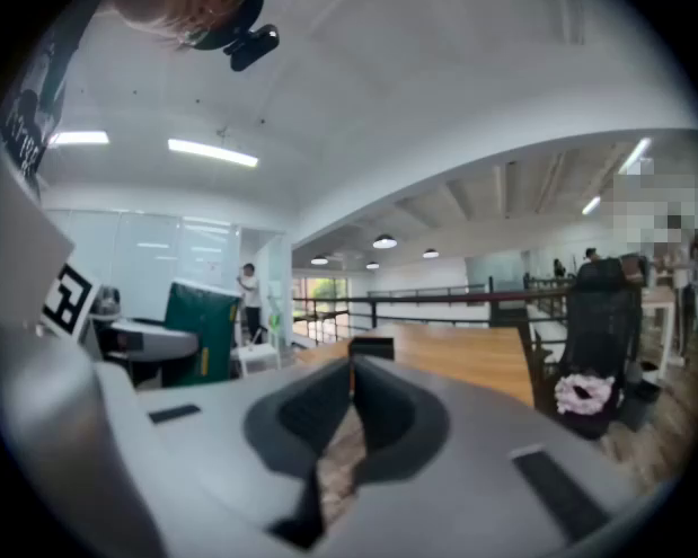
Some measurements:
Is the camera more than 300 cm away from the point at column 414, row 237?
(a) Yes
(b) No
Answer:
(a) Yes
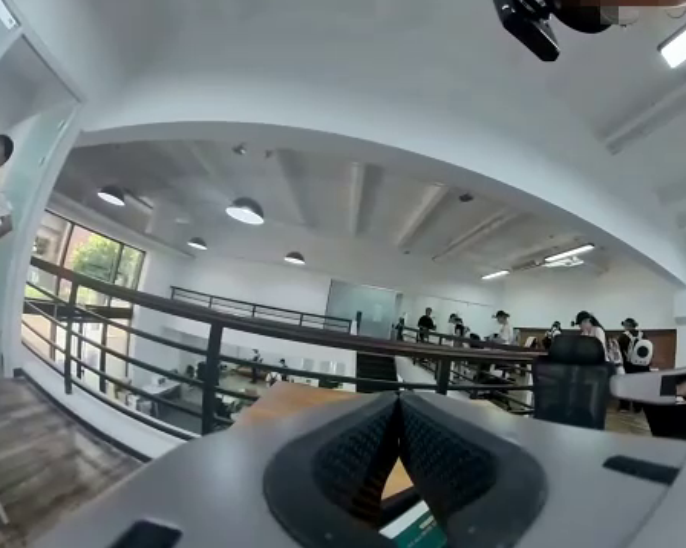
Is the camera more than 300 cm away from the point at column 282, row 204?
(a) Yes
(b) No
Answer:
(a) Yes
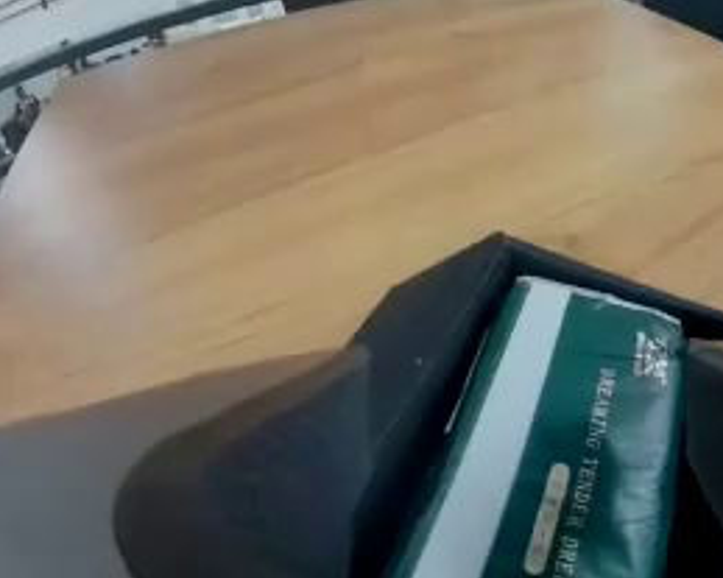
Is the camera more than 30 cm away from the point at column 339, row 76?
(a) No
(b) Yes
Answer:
(b) Yes
